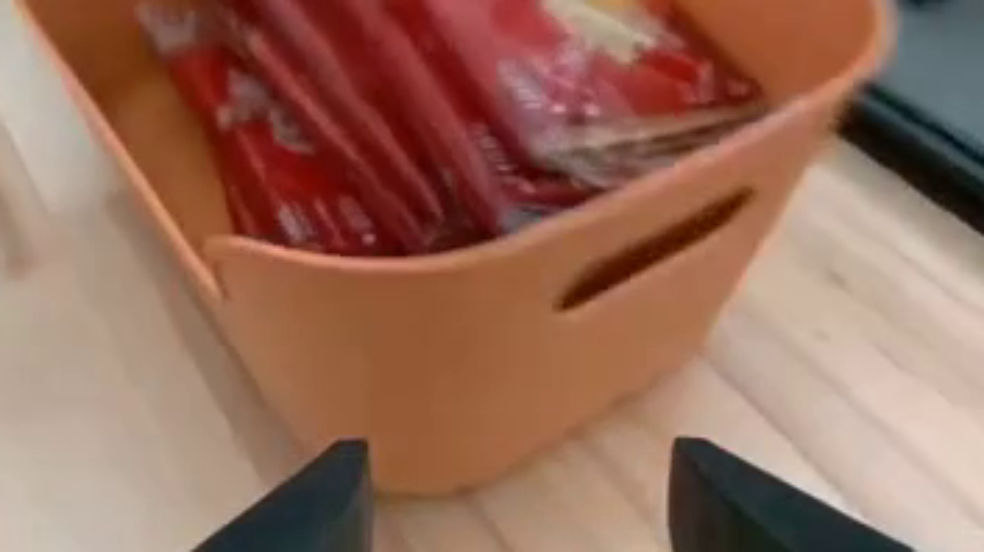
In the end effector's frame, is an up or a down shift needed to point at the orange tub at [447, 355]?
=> You'd move down.
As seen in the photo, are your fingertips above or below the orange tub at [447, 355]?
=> In the photo, the fingertips are below the orange tub at [447, 355].
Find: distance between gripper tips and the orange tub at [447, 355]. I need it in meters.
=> It measures 0.098 meters.
